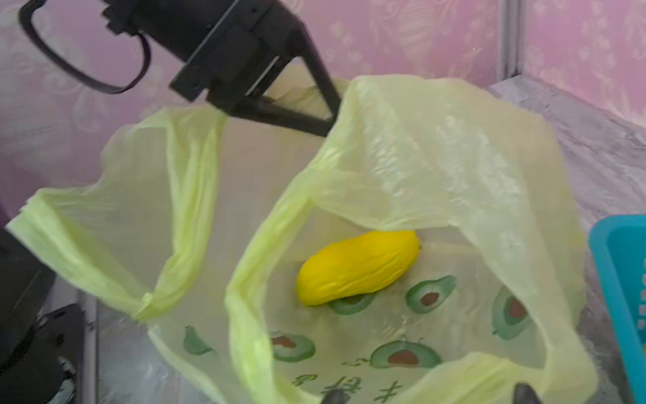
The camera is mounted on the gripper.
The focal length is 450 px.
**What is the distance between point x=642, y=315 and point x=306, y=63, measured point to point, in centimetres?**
33.1

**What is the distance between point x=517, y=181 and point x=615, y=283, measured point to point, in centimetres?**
16.1

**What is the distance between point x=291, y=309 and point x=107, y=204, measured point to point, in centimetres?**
22.7

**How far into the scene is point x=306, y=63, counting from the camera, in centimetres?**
27.4

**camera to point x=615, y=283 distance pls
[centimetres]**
28.1

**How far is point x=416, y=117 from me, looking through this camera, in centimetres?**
20.8

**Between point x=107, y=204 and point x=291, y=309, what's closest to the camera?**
point x=107, y=204

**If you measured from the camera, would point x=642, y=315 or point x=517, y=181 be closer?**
point x=517, y=181

